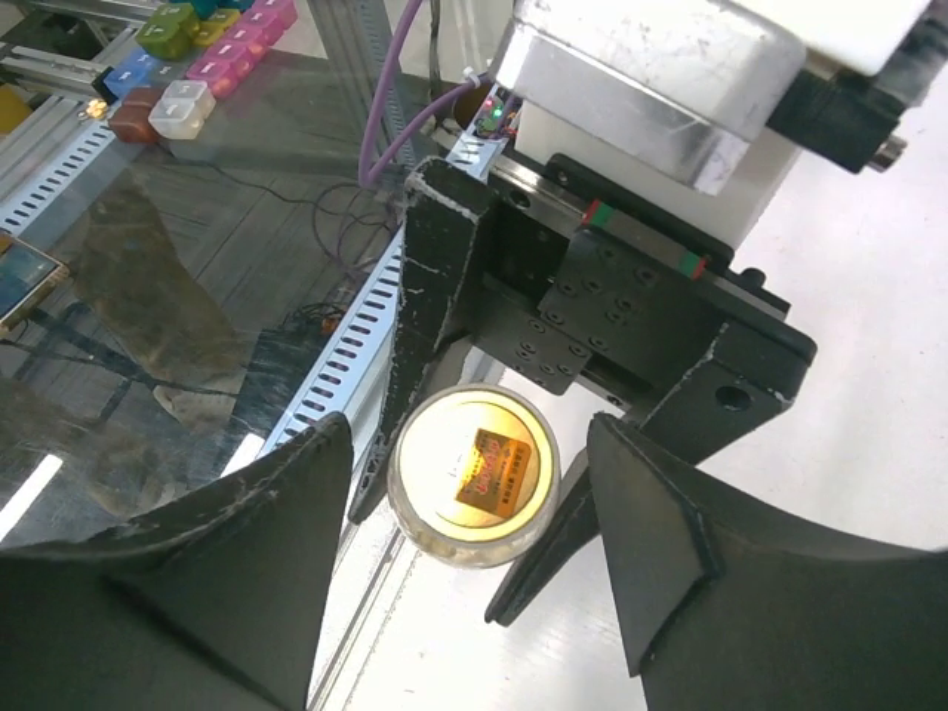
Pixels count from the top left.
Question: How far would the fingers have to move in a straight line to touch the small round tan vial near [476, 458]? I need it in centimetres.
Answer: about 1.4 centimetres

